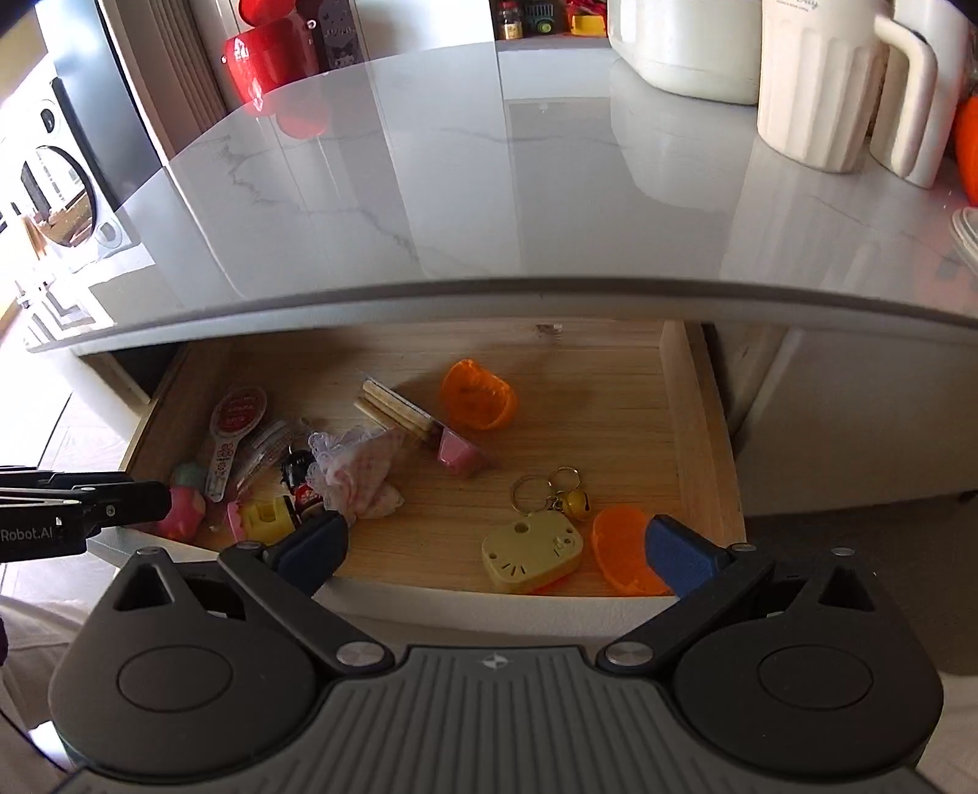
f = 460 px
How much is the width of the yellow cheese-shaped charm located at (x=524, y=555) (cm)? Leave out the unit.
5.8

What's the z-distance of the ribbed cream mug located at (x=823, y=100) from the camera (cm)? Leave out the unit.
16.9

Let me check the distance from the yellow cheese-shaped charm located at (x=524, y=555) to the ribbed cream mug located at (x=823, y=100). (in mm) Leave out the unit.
335

